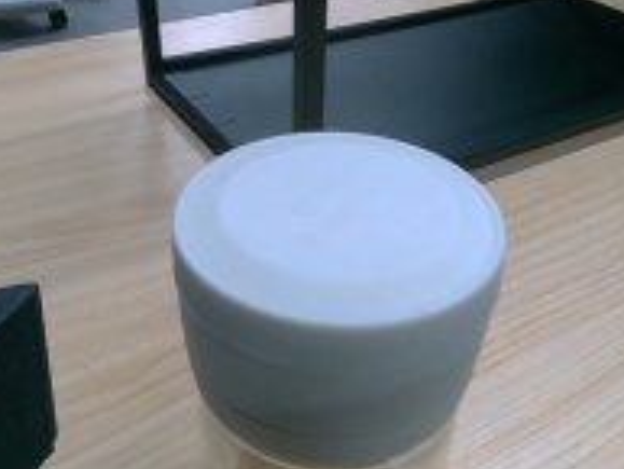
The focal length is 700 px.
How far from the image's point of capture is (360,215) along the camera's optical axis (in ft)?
0.486

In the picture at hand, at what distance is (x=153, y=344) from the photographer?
0.317 m

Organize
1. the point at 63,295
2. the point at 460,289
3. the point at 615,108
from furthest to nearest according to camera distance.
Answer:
the point at 615,108 > the point at 63,295 > the point at 460,289

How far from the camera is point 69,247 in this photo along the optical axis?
0.371m

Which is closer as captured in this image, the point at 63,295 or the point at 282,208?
the point at 282,208

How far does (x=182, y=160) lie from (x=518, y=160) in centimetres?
21.2

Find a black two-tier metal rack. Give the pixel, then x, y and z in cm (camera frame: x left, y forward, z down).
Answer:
(460, 72), at (-10.9, 52.2, -11.8)

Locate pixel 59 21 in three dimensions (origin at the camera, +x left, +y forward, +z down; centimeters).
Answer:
(78.7, 221.1, -66.4)

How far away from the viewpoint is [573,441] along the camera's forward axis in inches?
10.92

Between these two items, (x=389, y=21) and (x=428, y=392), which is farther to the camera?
(x=389, y=21)

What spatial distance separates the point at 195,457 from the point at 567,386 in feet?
0.524

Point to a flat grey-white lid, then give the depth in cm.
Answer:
(341, 363), 12.9 cm

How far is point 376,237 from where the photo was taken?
14.2 centimetres

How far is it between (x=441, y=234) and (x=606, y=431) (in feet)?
0.601

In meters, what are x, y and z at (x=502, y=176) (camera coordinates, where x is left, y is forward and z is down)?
(-0.117, 0.435, -0.035)

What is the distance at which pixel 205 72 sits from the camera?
0.515 m

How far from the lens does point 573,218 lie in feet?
1.309

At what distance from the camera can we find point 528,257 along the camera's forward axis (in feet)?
1.221

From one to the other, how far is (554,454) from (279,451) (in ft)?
0.543
